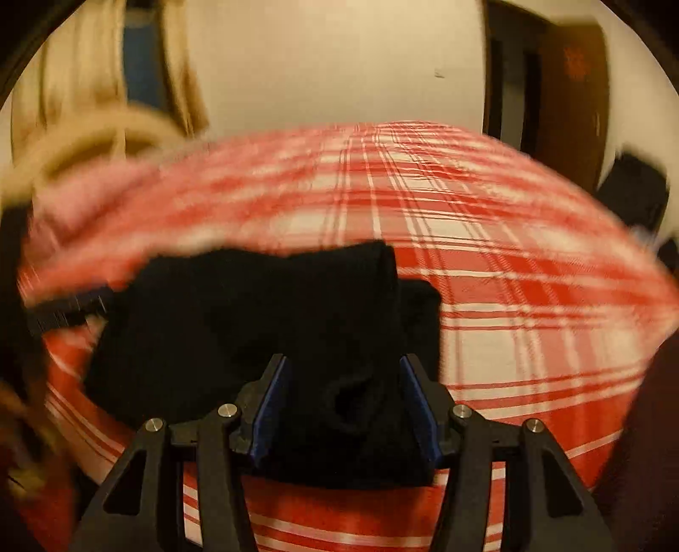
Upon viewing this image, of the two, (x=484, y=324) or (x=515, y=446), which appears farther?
(x=484, y=324)

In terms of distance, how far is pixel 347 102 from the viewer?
170.3 centimetres

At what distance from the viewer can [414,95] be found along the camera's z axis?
169.8cm

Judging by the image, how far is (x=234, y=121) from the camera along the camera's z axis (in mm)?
1587

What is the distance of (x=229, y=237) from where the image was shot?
12.39 inches

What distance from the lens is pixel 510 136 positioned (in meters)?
2.94

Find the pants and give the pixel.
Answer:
(263,313)

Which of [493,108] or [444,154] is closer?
[444,154]

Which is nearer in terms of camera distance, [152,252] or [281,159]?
[152,252]

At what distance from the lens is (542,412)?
0.413 ft

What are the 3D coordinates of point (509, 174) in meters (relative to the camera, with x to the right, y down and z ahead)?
(0.389, -0.275, 0.472)

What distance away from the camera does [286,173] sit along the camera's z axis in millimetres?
513

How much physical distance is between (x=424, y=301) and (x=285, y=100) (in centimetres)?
209.6

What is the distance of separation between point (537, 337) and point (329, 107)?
2.18 metres

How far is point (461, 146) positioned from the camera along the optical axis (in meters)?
0.68

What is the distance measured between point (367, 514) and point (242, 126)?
222.8cm

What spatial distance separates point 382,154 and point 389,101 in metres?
1.76

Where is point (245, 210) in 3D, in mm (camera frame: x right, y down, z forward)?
(-152, -129, 379)
